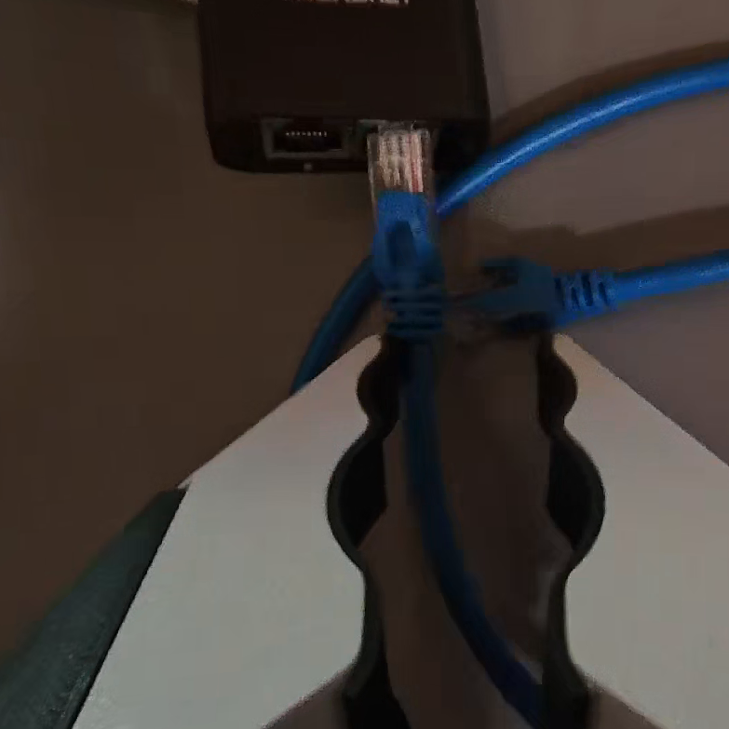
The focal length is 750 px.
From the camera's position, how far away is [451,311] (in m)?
0.150

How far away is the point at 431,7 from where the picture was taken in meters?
0.144

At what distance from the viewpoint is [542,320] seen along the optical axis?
147 millimetres

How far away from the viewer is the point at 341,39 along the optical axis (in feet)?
0.467

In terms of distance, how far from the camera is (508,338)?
15.6 cm

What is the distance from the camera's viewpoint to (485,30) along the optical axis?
168 mm

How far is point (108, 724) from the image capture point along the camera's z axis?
7.0 cm

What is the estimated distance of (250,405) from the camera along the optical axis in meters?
0.175
